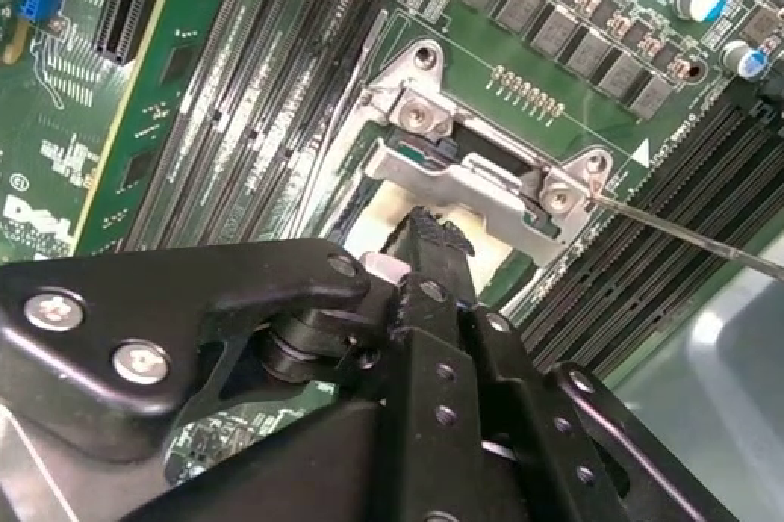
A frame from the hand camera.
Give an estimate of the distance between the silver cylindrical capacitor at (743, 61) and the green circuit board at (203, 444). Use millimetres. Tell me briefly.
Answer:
roughly 212 mm
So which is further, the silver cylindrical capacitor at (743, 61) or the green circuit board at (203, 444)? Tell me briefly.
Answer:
Looks like the green circuit board.
